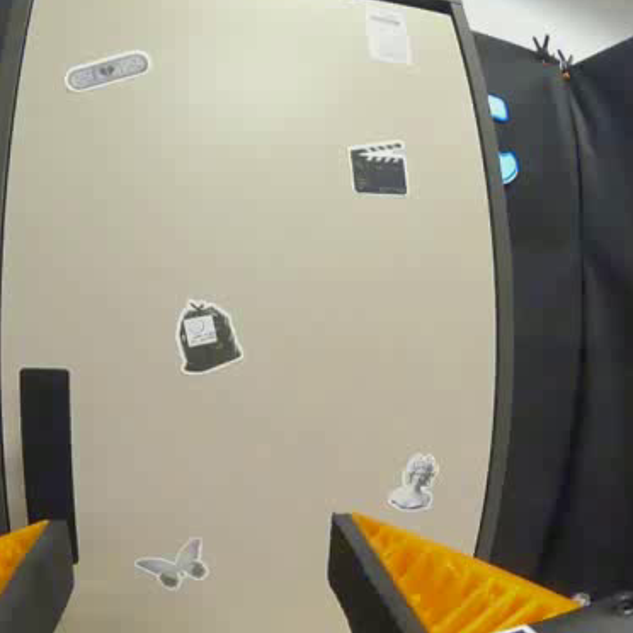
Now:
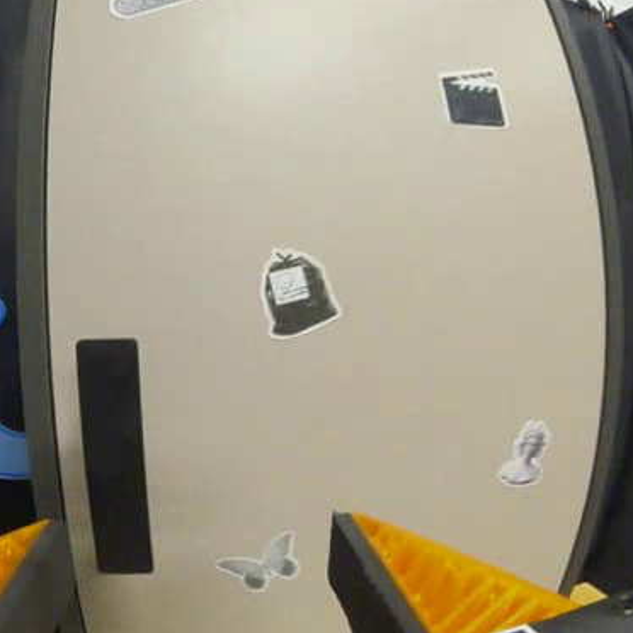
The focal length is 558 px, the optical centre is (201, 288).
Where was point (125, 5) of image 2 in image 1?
[77, 79]
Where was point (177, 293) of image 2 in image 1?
[106, 332]
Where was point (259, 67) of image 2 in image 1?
[188, 138]
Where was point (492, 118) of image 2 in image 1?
[395, 186]
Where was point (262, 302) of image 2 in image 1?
[177, 343]
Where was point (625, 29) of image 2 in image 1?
[581, 78]
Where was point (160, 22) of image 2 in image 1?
[107, 94]
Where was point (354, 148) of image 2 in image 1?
[265, 212]
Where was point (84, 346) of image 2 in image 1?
[26, 373]
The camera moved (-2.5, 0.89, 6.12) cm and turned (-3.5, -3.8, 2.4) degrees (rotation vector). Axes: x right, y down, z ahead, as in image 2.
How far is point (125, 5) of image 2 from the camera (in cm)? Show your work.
Same point in image 1: (77, 79)
Lens distortion: too large to triangulate
Estimated depth ≈ 30.9 cm
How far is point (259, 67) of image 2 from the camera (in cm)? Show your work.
Same point in image 1: (188, 138)
Lens distortion: too large to triangulate
Estimated depth ≈ 31.3 cm
